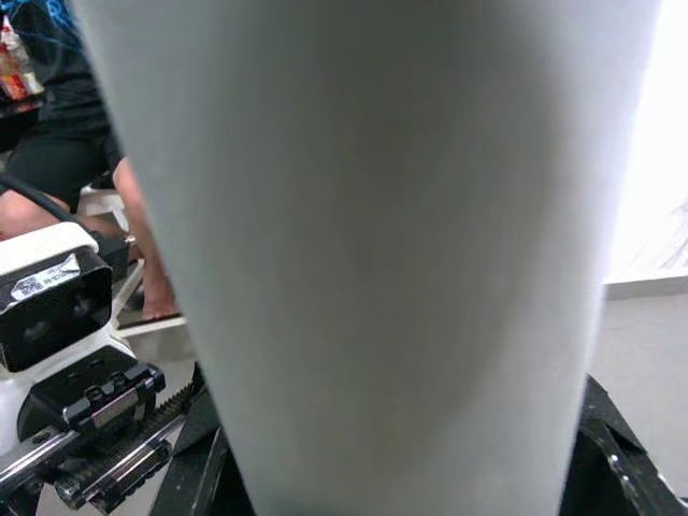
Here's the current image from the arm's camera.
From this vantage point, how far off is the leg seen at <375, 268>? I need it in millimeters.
41 millimetres

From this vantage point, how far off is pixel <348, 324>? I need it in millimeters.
44 millimetres

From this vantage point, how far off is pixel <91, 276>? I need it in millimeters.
173 millimetres

